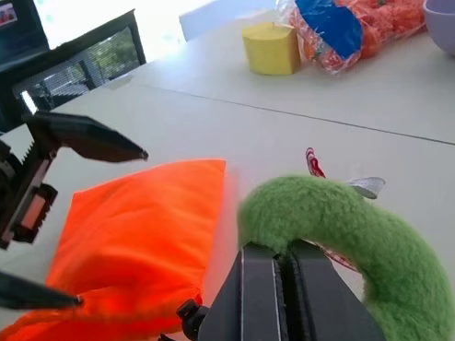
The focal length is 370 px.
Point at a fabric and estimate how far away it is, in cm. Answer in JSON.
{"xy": [410, 301], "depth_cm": 9.3}
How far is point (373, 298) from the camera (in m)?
0.098
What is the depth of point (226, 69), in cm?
59.1
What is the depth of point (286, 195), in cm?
9.4
